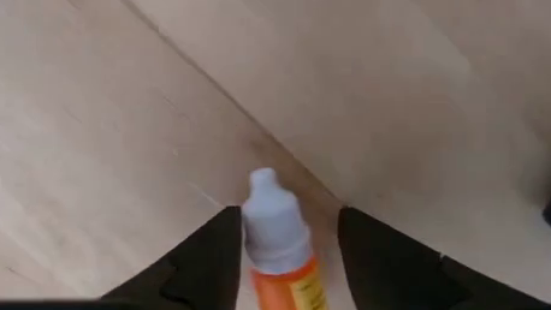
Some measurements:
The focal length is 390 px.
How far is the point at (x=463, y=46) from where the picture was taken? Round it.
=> 8 cm
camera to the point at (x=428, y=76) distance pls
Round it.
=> 9 cm
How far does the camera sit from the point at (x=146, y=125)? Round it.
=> 10 cm
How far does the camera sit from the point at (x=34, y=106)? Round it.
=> 10 cm
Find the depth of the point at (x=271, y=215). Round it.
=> 10 cm
